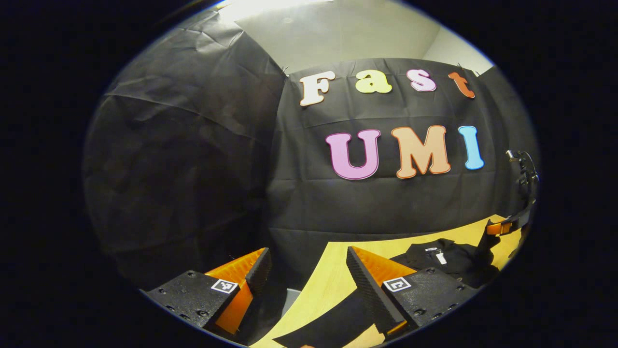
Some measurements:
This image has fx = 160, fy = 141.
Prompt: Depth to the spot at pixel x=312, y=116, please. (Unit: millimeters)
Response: 933

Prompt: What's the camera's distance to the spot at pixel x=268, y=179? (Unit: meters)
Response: 0.933

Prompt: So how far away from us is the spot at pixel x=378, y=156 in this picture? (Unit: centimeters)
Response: 74.3

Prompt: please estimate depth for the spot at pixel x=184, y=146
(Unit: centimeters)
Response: 30.0

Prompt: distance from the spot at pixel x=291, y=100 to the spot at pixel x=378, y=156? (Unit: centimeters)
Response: 75.5

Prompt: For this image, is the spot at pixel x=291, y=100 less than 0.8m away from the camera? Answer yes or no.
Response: no

